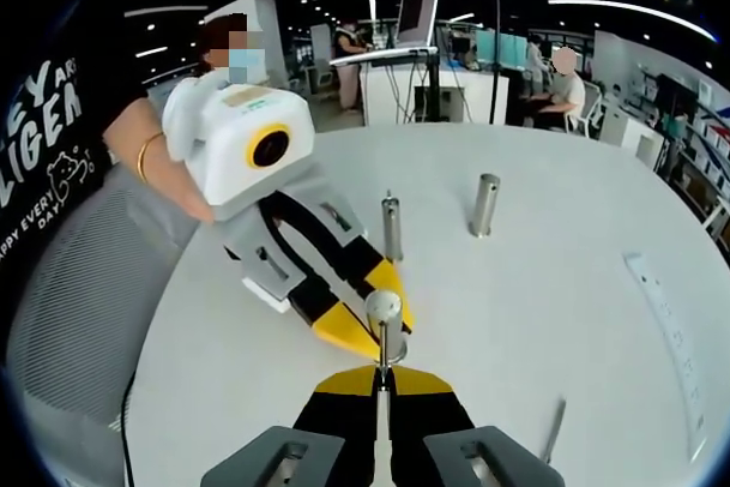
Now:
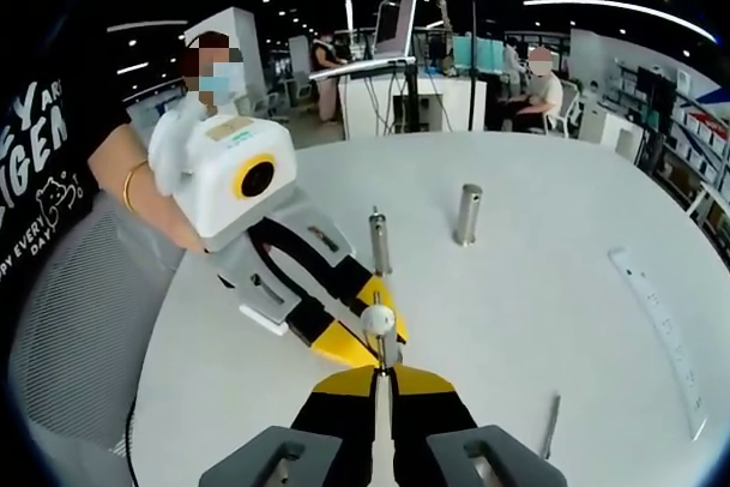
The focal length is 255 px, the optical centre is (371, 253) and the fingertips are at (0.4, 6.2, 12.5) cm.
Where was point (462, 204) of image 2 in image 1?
[479, 194]
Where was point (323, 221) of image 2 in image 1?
[336, 199]
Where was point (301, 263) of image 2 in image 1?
[310, 240]
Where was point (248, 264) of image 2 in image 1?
[256, 236]
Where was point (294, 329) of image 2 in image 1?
[295, 306]
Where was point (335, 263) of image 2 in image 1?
[345, 242]
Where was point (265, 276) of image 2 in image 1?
[272, 250]
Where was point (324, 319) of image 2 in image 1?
[328, 299]
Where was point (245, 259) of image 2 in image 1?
[253, 231]
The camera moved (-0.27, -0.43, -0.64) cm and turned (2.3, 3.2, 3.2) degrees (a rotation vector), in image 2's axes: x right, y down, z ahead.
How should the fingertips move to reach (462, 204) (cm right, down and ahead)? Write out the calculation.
Same point in image 1: (479, 194)
Lens distortion: small
Without the rotation = (479, 194) rotated by (-2.3, -3.2, -3.2) degrees = (459, 200)
Disparity in y = 200 − 204 = -4 px, too small to triangulate
Estimated depth ≈ 23.5 cm
Right of the camera ≈ 8.9 cm
Down from the camera ≈ -4.8 cm
From the fingertips = (right, down, depth) − fingertips = (8.9, -4.8, 23.5) − (0.4, 6.2, 12.5) = (8.5, -11.0, 11.0) cm
Between the fingers? no
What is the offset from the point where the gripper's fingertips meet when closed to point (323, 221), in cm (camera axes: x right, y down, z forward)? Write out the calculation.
Same point in image 1: (336, 199)
Lens distortion: small
Without the rotation = (336, 199) rotated by (-2.3, -3.2, -3.2) degrees = (319, 212)
Disparity in y = 212 − 221 = -9 px, too small to triangulate
Estimated depth ≈ 17.5 cm
Right of the camera = (x − centre x) × depth / focal length = (323 − 371) × 17.5 / 255 = -3.3 cm
Down from the camera = (y − centre y) × depth / focal length = (221 − 253) × 17.5 / 255 = -2.2 cm
From the fingertips = (right, down, depth) − fingertips = (-3.3, -2.2, 17.5) − (0.4, 6.2, 12.5) = (-3.7, -8.4, 5.0) cm
Between the fingers? no
